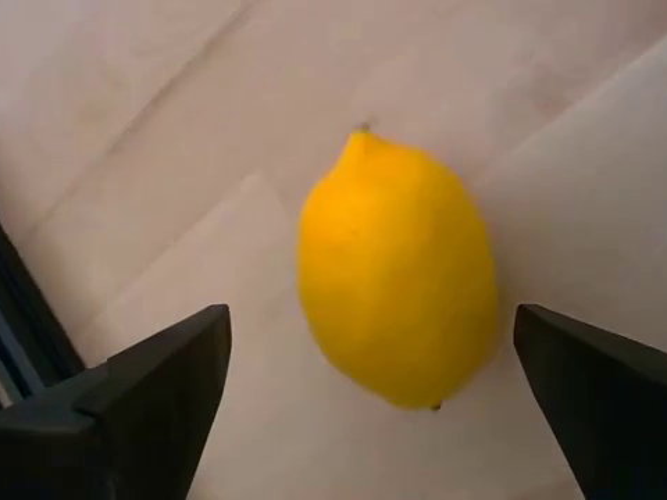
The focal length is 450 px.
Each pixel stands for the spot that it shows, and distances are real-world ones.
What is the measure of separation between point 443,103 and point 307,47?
48 mm

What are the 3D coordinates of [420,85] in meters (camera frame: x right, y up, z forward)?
(0.026, 0.049, 0.135)

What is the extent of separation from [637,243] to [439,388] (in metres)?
0.069

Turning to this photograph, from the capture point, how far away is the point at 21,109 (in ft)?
0.601

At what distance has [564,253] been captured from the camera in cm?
12.7

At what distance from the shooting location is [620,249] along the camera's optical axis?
0.402ft

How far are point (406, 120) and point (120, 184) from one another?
0.110m

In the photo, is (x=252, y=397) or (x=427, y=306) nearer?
(x=427, y=306)

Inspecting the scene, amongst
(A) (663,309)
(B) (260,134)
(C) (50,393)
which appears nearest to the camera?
(C) (50,393)

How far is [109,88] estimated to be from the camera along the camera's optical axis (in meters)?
0.169

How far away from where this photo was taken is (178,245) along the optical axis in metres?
0.166

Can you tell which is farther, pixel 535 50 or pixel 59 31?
pixel 59 31

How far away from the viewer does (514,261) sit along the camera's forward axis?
0.131 meters

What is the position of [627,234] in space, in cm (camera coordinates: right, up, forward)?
(8.0, 0.4, 12.2)

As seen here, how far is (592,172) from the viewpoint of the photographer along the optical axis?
0.123m

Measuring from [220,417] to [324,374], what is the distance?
0.046 meters

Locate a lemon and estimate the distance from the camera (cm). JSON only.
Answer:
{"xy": [398, 271], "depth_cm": 9.4}

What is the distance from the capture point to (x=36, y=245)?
0.186m
